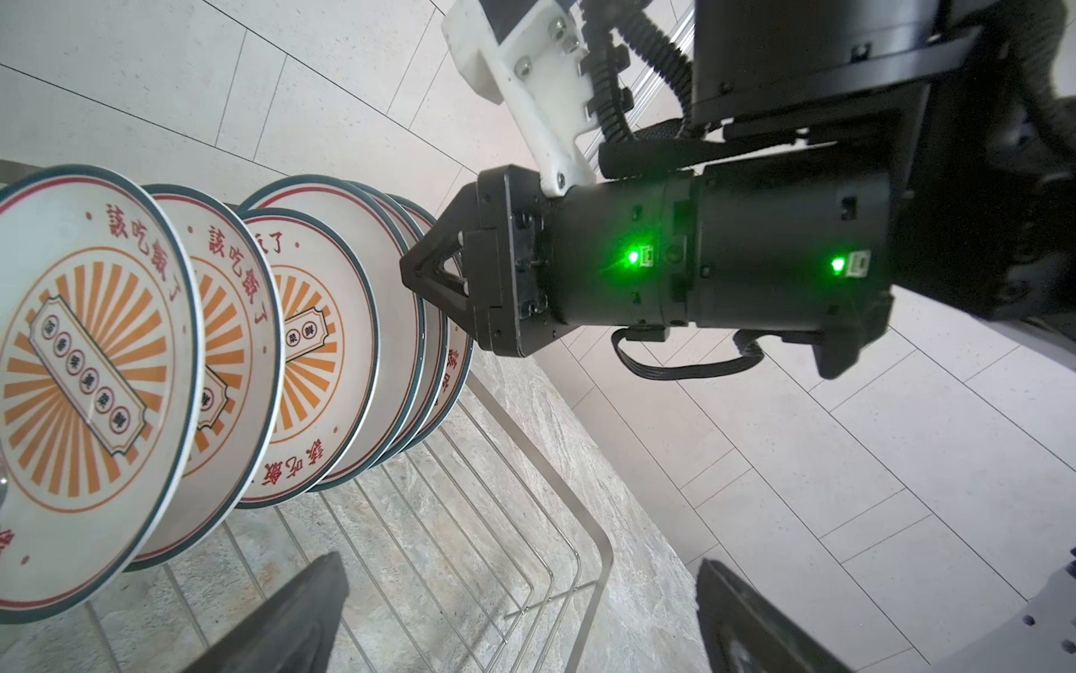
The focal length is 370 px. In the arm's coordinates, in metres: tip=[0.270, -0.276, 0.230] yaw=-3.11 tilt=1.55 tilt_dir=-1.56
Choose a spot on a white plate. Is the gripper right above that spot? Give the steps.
White plate: at (98, 300)
Spot straight below the gripper: below the picture
Error right in the picture ~ -0.174 m
Error up in the picture ~ 0.111 m
Picture right, in the arm's axes = (cos(yaw), sin(yaw)) = (cos(-3.11), sin(-3.11)) = (-1.000, -0.032)
Picture up, in the arm's axes = (-sin(yaw), cos(yaw)) = (0.032, -1.000)
Move = error right * picture right + error up * picture up = -0.174 * (-1.000, -0.032) + 0.111 * (0.032, -1.000) = (0.178, -0.105) m
Goal = tip + move = (0.270, -0.276) + (0.178, -0.105) = (0.448, -0.381) m
Length of the move = sqrt(0.178**2 + (-0.105)**2) = 0.207 m
Lined up (within 0.02 m)? 0.207 >= 0.02, so no
